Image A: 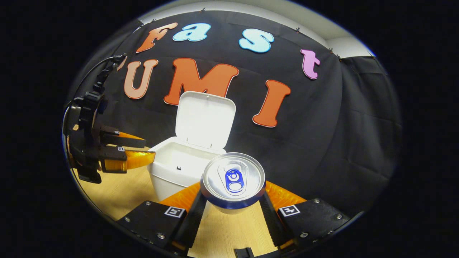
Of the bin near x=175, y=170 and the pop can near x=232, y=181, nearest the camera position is the pop can.
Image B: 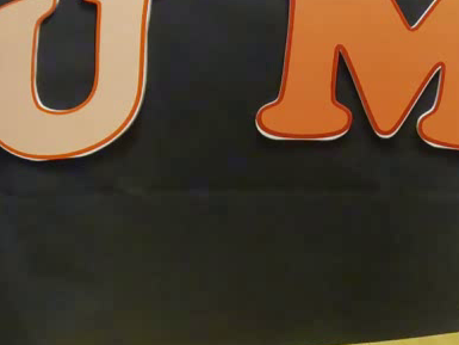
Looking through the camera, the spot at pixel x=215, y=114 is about 49.5cm away.
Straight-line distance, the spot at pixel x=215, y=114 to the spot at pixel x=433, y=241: 39.9cm.
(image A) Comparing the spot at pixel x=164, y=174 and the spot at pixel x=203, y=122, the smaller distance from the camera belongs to the spot at pixel x=164, y=174.
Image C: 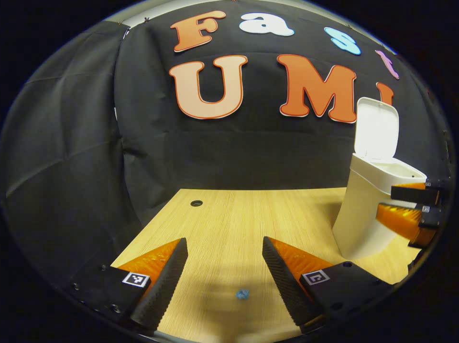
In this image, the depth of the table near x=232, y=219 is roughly 46.7cm.
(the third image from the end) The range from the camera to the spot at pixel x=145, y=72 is 45.1cm.
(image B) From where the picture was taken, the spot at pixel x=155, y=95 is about 48.8cm away.
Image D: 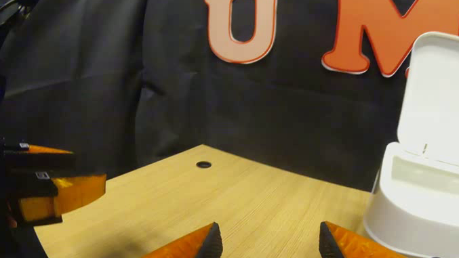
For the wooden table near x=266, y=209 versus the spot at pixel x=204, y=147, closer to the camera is the wooden table near x=266, y=209.
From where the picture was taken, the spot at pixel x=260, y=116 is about 68.9cm away.
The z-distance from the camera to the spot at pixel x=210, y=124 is 85.6cm.
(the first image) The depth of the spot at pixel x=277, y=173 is 70.8cm.
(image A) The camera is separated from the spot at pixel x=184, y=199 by 8.9cm.
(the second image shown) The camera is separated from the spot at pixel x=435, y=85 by 49.1cm.
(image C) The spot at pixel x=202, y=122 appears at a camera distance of 59.5cm.
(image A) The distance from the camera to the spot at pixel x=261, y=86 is 53.6cm.
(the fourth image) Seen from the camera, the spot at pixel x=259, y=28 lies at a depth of 57.0cm.
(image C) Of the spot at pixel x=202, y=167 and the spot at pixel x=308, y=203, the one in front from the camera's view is the spot at pixel x=308, y=203.
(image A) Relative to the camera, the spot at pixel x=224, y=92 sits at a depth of 54.1cm.
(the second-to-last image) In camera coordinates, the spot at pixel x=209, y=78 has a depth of 52.1cm.
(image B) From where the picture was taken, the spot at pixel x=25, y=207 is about 50.5cm away.
